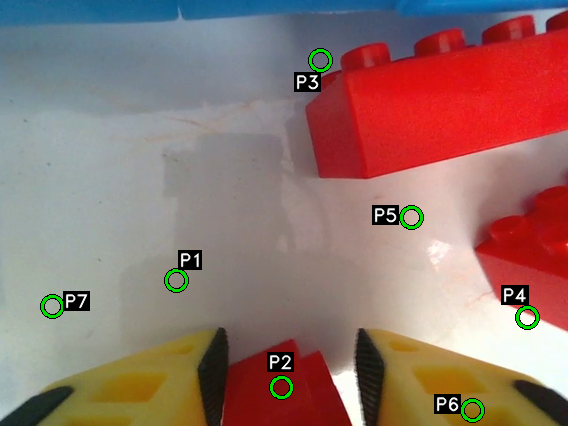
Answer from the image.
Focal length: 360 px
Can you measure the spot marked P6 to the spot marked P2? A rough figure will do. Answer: Best guess: 4 centimetres.
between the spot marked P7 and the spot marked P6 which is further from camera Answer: It's the spot marked P7.
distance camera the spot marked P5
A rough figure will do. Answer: 10 centimetres.
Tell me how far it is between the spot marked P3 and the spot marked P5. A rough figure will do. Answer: About 5 centimetres apart.
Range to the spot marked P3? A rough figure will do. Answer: Roughly 9 centimetres from the viewpoint.
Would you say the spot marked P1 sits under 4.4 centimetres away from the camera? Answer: No
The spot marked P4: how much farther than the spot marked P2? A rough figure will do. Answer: 3 centimetres behind.
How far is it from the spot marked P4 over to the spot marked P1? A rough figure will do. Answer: About 11 centimetres.
